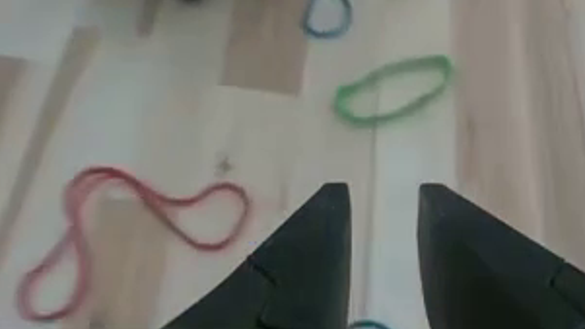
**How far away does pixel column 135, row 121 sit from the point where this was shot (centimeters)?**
33.5 centimeters

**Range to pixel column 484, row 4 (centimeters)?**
39.0 centimeters

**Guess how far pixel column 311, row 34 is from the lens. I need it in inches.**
14.5 inches

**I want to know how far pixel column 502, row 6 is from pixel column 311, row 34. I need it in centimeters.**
12.8 centimeters

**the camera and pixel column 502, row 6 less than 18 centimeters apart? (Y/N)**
N

